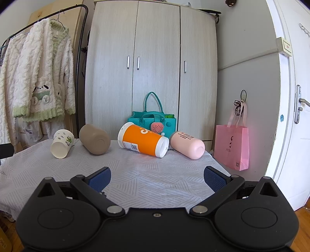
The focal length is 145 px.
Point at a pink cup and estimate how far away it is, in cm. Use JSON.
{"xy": [188, 144], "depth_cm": 39.0}
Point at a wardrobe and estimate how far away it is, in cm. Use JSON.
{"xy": [151, 67], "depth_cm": 96.4}
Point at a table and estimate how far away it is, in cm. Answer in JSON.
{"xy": [135, 174], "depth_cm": 29.6}
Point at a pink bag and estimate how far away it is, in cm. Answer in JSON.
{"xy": [231, 146], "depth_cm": 83.4}
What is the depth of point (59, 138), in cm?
33.2
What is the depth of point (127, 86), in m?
0.97
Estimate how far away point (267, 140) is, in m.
0.60
